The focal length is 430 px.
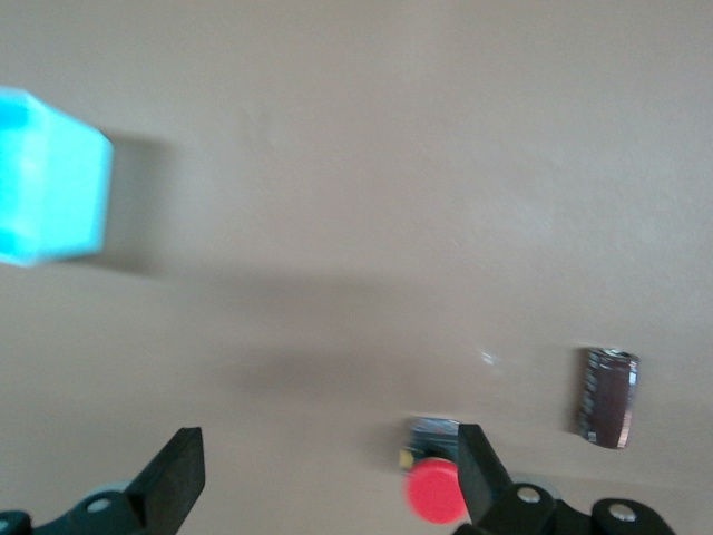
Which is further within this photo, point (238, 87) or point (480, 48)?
point (238, 87)

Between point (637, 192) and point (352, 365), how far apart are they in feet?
0.78

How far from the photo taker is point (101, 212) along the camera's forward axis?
35.3cm

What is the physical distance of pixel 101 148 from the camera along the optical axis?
339 mm

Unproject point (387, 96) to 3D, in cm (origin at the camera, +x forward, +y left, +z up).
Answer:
(31.4, -2.0, 12.8)

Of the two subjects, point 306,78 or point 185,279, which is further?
point 185,279

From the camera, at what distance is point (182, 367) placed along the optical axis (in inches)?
13.89

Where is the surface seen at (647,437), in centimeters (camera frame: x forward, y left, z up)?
(30.5, -20.5, -11.8)

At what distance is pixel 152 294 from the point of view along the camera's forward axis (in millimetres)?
352

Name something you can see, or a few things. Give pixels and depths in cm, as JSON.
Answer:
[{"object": "red button", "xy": [436, 490], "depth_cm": 25.2}]

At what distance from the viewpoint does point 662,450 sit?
304mm

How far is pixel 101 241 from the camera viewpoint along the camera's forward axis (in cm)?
35.5

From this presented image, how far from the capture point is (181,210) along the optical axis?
0.34m

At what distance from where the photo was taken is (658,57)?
0.29 metres

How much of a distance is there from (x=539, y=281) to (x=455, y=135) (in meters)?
0.12

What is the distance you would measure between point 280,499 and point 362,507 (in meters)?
0.07

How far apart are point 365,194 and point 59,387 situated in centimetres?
31.2
